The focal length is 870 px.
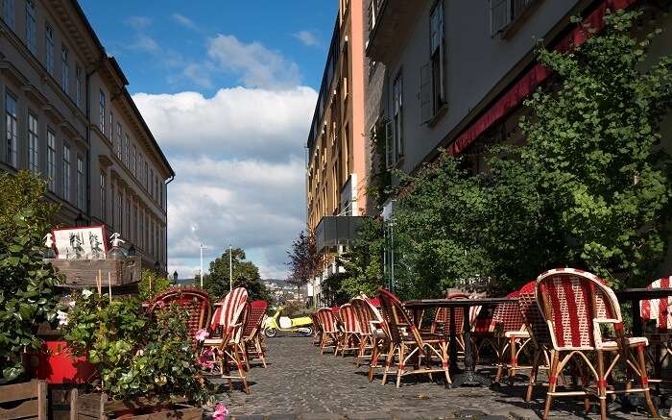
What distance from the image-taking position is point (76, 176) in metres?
31.4

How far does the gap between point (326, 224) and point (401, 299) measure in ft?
43.3

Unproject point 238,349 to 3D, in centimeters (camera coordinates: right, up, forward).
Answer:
(-108, -155, 966)

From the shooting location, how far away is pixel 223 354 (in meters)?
9.07

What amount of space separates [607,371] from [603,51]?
3074 mm

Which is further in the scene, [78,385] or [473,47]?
[473,47]

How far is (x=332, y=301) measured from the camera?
33.2m

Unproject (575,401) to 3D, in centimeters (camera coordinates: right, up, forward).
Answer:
(186, -148, 675)

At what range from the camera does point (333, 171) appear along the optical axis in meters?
45.4

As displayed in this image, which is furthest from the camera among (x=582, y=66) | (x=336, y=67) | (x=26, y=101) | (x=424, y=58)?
(x=336, y=67)

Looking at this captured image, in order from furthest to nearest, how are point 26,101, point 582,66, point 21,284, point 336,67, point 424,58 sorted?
1. point 336,67
2. point 26,101
3. point 424,58
4. point 582,66
5. point 21,284

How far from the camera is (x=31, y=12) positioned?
25.0m

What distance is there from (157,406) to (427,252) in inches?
306

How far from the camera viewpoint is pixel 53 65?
28.0 meters

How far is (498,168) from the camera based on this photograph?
10.8 meters

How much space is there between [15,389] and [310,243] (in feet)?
148

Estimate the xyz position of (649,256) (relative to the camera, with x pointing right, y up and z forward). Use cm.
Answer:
(271, -40, 752)

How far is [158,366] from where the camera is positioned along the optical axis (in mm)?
5172

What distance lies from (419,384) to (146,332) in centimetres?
406

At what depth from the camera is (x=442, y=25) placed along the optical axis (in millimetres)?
17922

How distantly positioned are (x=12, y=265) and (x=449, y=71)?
13.7m

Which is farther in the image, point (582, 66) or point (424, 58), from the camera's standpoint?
point (424, 58)

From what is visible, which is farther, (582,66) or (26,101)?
(26,101)
